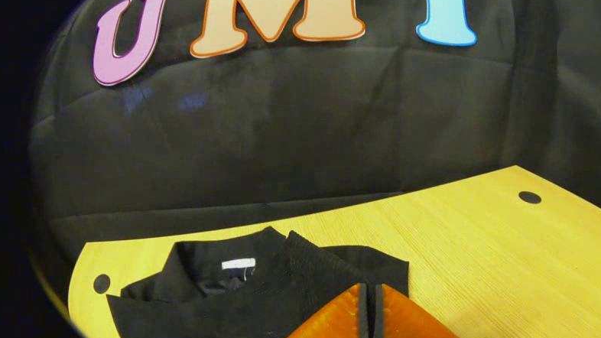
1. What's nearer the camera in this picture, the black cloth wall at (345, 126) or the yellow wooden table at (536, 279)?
yellow wooden table
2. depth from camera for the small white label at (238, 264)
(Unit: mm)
282
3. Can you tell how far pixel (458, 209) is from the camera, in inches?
13.3
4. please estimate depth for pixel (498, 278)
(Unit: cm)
18.8
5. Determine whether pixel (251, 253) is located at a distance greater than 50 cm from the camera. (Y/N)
N.
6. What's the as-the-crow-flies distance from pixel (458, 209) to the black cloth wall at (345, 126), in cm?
26.0
